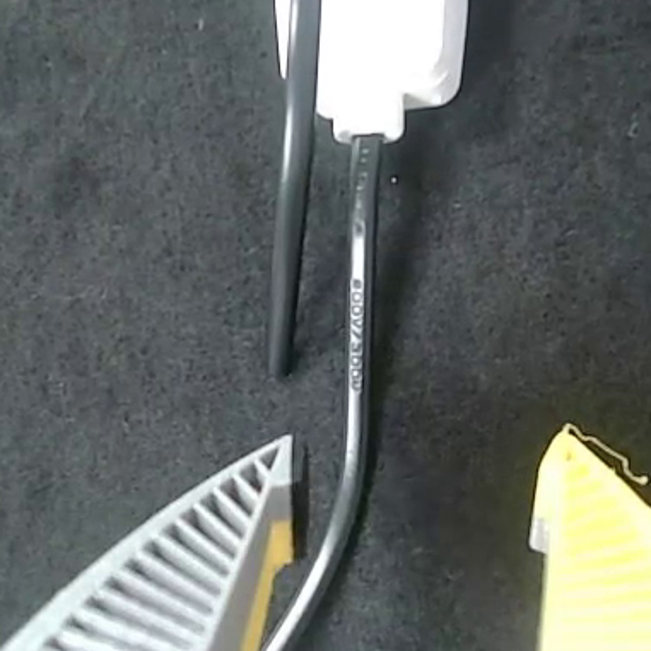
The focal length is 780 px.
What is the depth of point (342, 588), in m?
0.14
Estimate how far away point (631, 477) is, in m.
0.13
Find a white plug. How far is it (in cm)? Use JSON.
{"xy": [393, 19], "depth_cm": 12.5}
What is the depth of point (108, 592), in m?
0.09
